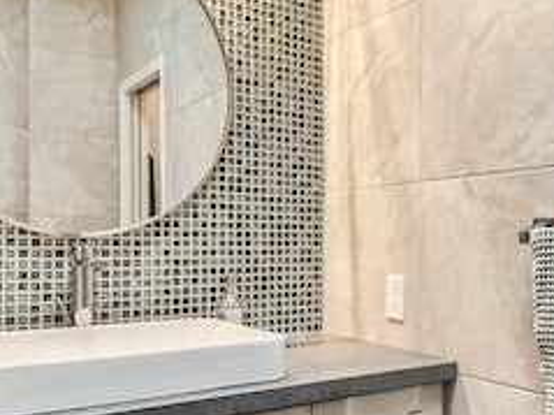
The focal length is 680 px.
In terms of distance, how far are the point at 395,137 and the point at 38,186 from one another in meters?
0.81

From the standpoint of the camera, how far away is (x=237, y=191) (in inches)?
69.8

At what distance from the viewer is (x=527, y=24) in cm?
127

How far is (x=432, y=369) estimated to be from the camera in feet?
4.53

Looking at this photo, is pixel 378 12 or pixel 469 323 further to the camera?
pixel 378 12

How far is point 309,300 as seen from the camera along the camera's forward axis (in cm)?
186

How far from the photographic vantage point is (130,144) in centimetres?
168

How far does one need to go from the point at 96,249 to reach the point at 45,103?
346mm

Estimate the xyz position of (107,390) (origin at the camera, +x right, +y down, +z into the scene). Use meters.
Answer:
(-0.26, 0.29, 1.09)

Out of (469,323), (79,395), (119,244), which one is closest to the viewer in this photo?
(79,395)

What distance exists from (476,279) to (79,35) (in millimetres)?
1057

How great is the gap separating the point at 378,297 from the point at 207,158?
0.55 m

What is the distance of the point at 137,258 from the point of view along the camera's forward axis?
5.42 ft

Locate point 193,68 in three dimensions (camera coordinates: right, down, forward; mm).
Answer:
(-194, -338, 1742)

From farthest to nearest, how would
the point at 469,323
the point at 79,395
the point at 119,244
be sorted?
the point at 119,244
the point at 469,323
the point at 79,395

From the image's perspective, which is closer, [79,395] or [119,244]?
[79,395]

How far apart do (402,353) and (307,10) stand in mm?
974

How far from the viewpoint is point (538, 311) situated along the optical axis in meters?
1.14

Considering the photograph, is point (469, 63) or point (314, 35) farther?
point (314, 35)

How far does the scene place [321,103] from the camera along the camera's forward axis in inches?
75.2

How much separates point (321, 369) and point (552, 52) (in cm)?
75

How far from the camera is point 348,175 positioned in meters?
1.79

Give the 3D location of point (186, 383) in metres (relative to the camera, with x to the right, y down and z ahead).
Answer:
(-0.15, 0.30, 1.15)
